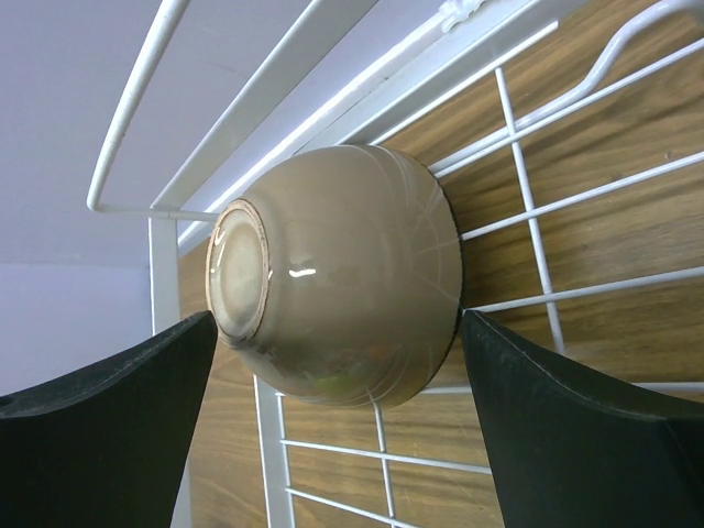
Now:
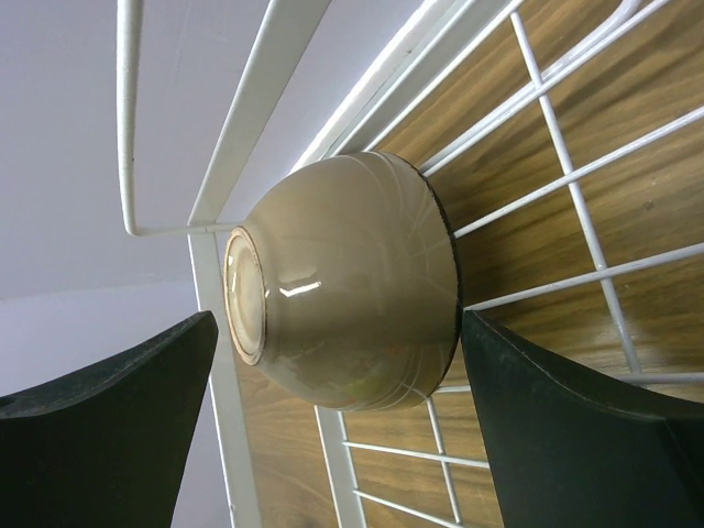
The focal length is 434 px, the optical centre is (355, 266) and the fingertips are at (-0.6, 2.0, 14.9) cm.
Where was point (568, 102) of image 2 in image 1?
[528, 150]
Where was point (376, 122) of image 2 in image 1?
[352, 139]
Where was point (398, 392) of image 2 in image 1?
[373, 393]
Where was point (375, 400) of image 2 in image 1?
[342, 399]
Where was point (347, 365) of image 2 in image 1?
[327, 358]
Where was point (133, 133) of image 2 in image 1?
[135, 108]
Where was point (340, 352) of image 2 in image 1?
[327, 343]
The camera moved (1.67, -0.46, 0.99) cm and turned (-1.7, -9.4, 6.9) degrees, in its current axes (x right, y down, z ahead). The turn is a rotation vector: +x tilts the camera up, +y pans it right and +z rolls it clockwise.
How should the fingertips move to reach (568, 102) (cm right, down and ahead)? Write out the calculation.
Same point in image 1: (528, 150)
Lens distortion: small
Corrected for the turn = (528, 150) rotated by (1.7, 9.4, -6.9) degrees = (601, 99)
Shift in x = 601 - 568 = 33 px
Pixels from centre = 601 - 355 = 246 px
Depth = (focal length * move right - pixels from centre * move ahead) / shift = (434 * 1.67 - 246 * 0.99) / 33 = (724.78 - 243.54) / 33 = 481.24 / 33 = 14.6 cm
Right of the camera: about 7.3 cm
Down from the camera: about -5.6 cm
From the fingertips = (right, down, depth) - fingertips = (7.3, -5.6, 14.6) - (-0.6, 2.0, 14.9) = (7.9, -7.6, -0.3) cm
Between the fingers? no
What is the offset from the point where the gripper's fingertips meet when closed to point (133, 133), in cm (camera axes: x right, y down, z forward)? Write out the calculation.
Same point in image 1: (135, 108)
Lens distortion: small
Corrected for the turn = (135, 108) rotated by (1.7, 9.4, -6.9) degrees = (200, 127)
Shift in x = 200 - 133 = 67 px
Pixels from centre = 200 - 355 = -155 px
Depth = (focal length * move right - pixels from centre * move ahead) / shift = (434 * 1.67 - (-155) * 0.99) / 67 = (724.78 - (-153.45)) / 67 = 878.23 / 67 = 13.1 cm
Right of the camera = (x - centre x) * depth / focal length = (133 - 355) * 13.1 / 434 = -6.7 cm
Down from the camera = (y - centre y) * depth / focal length = (133 - 266) * 13.1 / 434 = -4.0 cm
From the fingertips = (right, down, depth) - fingertips = (-6.7, -4.0, 13.1) - (-0.6, 2.0, 14.9) = (-6.1, -6.0, -1.8) cm
Between the fingers? no
